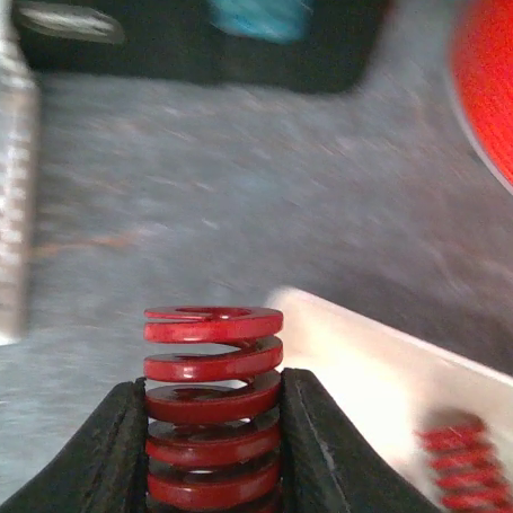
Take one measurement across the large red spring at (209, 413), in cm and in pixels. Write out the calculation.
True span: about 2.6 cm
Endpoints: (148, 413), (277, 413)
Span in the image = 277 - 148 = 129 px
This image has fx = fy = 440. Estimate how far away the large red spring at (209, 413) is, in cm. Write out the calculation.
Distance = focal length * true span / span in the image = 440 * 2.6 / 129 = 8.9 cm
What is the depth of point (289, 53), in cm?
26.4
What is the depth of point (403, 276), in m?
0.25
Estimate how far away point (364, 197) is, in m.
0.27
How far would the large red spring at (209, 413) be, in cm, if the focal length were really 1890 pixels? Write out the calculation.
Distance = focal length * true span / span in the image = 1890 * 2.6 / 129 = 38.1 cm
